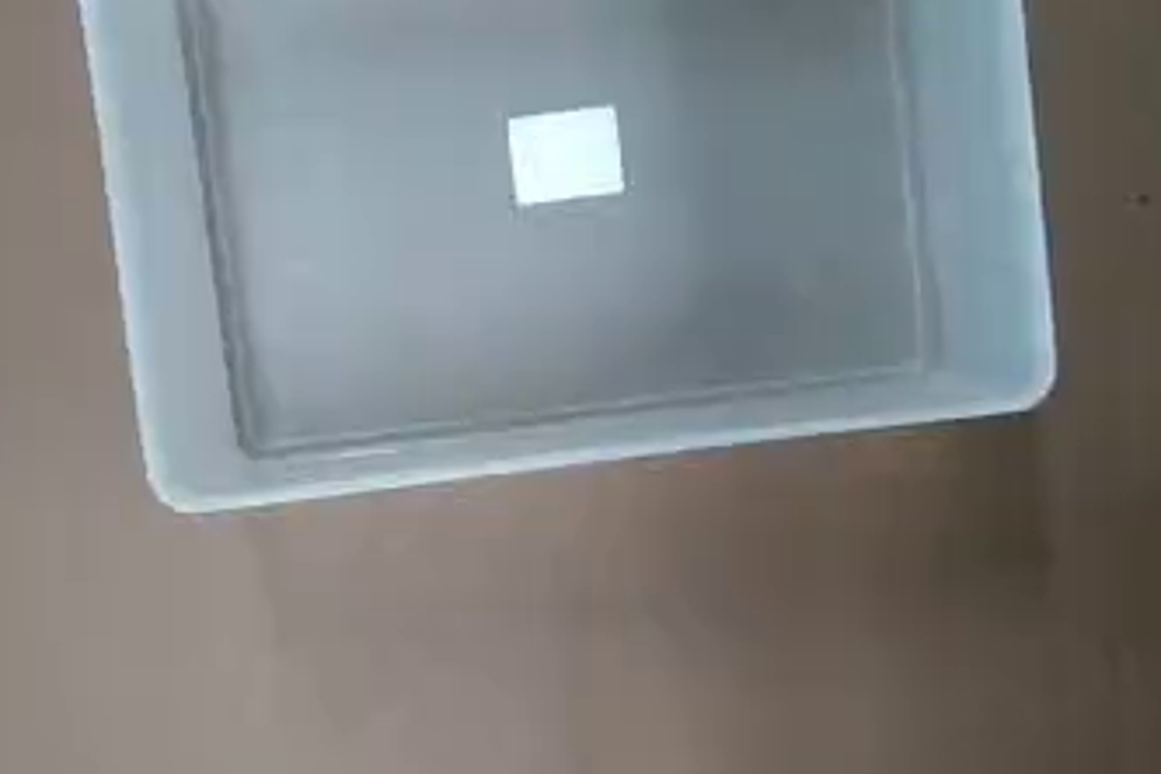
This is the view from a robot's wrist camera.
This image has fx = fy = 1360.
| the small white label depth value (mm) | 571 |
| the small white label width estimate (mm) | 44 |
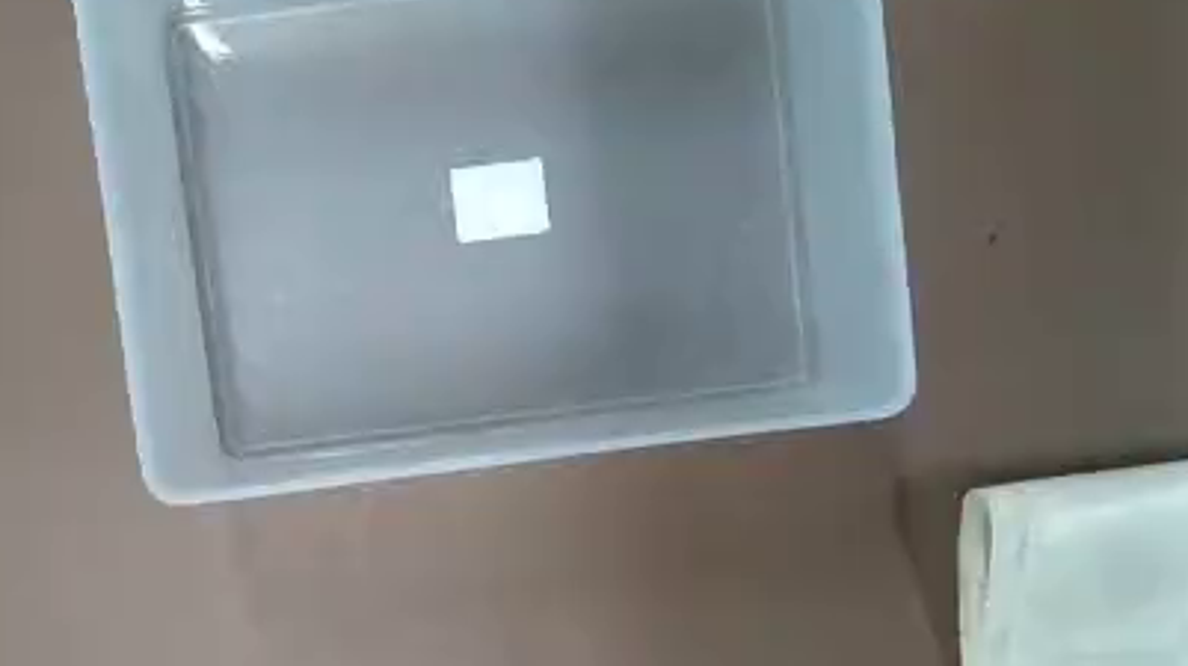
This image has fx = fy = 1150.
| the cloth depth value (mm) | 565 |
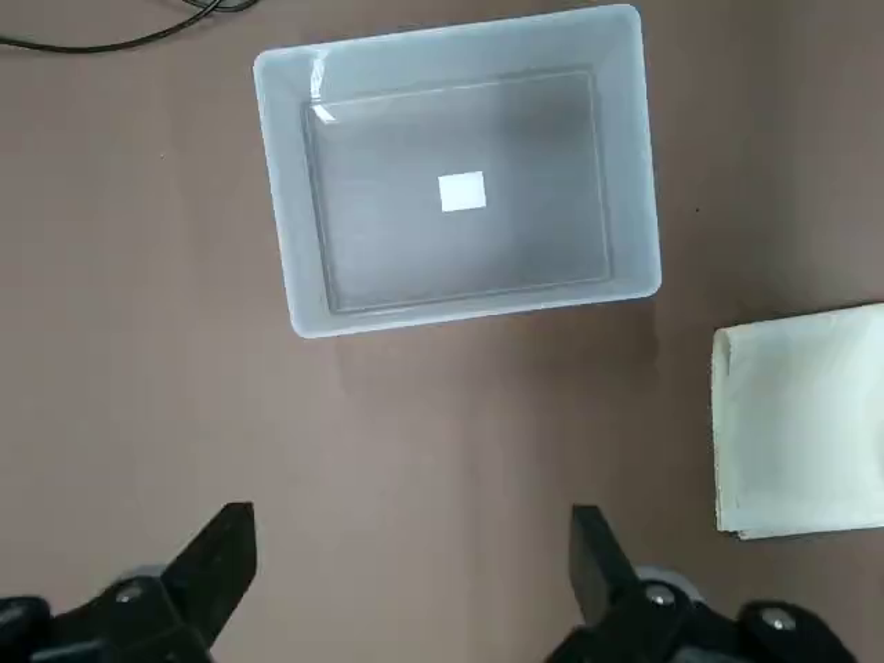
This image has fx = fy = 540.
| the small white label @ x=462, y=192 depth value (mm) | 554 |
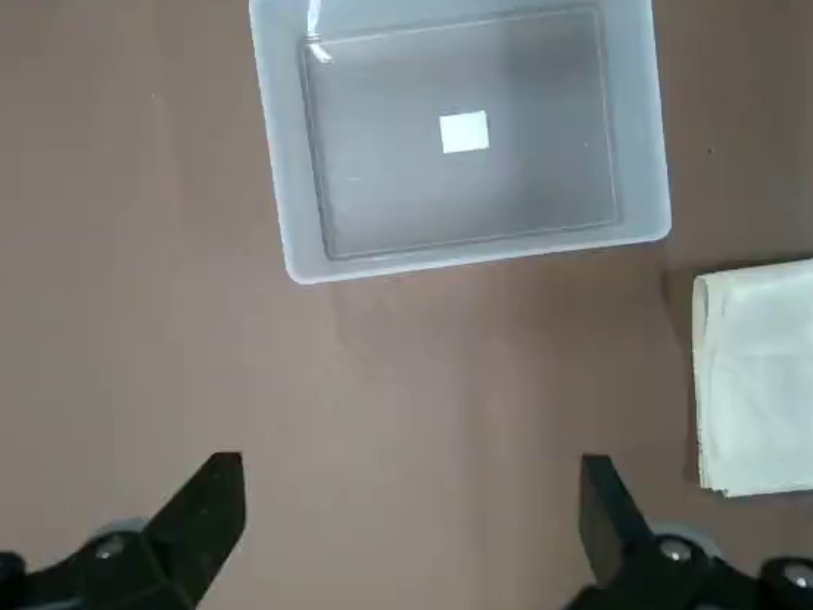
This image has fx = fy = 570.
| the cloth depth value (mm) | 565 |
